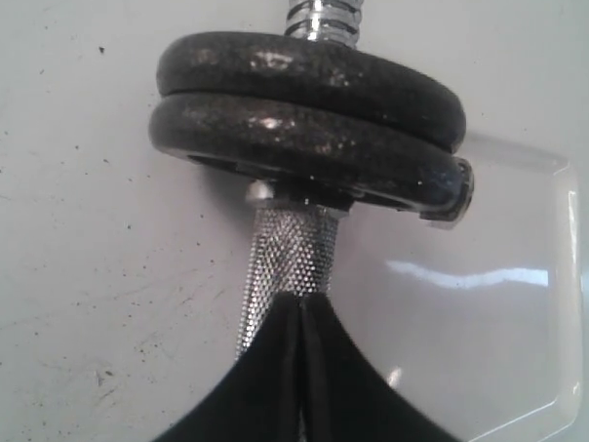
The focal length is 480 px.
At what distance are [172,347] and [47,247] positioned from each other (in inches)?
2.07

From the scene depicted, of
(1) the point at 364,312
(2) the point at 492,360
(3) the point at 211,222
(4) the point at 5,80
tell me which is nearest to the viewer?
(4) the point at 5,80

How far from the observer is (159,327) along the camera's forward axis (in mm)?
163

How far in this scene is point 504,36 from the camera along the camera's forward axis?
1.070ft

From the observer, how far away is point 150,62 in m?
0.164

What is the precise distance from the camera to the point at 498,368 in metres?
0.301

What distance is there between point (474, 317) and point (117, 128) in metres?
0.227

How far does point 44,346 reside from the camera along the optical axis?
140 mm

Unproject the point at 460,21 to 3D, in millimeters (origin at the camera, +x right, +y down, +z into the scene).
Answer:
(102, -123, 294)

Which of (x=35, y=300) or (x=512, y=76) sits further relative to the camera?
(x=512, y=76)

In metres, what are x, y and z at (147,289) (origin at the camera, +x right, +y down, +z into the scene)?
(-0.049, 0.023, 0.161)

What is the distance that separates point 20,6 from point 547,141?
34.4 cm

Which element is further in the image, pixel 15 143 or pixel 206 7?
pixel 206 7

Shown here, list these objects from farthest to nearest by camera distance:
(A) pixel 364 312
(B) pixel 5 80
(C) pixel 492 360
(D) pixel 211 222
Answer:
(C) pixel 492 360
(A) pixel 364 312
(D) pixel 211 222
(B) pixel 5 80

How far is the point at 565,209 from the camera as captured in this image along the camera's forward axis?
36.8cm

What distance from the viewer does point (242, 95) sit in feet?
0.339

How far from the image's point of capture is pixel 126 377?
15.5 centimetres

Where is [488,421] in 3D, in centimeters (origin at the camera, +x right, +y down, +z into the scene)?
(11.3, 11.6, 28.9)

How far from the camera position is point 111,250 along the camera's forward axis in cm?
15.4

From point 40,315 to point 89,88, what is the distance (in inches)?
2.76

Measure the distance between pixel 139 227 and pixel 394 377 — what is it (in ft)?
0.485

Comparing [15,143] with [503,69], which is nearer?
[15,143]

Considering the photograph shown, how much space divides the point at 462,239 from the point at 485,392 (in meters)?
0.091
